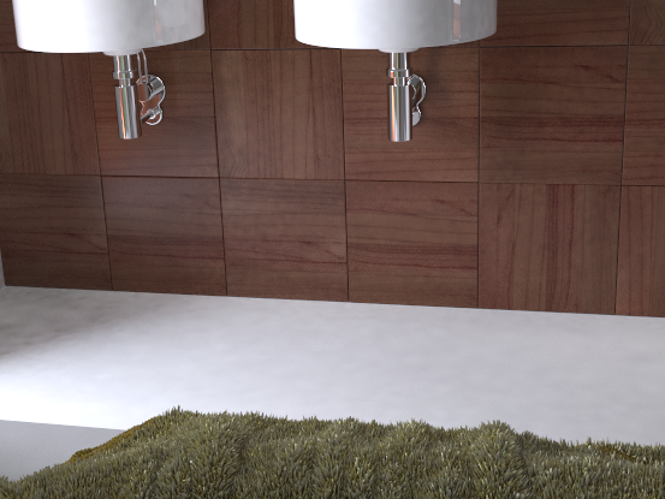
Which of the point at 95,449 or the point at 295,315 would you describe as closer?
the point at 95,449

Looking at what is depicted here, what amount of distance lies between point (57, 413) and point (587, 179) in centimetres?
128

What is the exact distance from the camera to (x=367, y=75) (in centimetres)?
247

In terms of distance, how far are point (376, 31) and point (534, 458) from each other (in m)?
1.19

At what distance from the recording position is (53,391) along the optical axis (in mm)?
2260

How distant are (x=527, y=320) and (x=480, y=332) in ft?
0.43

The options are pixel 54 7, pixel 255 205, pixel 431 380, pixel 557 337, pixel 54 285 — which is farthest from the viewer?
pixel 54 285

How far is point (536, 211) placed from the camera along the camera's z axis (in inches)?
98.6

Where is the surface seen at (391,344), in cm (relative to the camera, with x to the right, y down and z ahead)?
(13, 21, 244)

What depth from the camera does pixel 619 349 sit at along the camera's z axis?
7.83ft

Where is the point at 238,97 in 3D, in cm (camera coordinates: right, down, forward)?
(-23, -36, 255)

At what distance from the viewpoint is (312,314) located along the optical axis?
2612mm

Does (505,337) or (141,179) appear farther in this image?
(141,179)

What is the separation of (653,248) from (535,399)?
542 mm

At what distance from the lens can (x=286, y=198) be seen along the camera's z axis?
2.61 m

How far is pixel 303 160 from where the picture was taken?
2570mm

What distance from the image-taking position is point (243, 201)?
2.63m

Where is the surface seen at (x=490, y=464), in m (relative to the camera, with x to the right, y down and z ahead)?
(0.14, 0.19, 0.96)

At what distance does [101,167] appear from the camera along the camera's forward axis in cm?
267

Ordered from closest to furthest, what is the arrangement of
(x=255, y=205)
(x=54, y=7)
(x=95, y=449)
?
(x=95, y=449) < (x=54, y=7) < (x=255, y=205)

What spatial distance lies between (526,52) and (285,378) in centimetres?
89

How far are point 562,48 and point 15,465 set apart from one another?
1.65 m

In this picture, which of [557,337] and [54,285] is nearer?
[557,337]
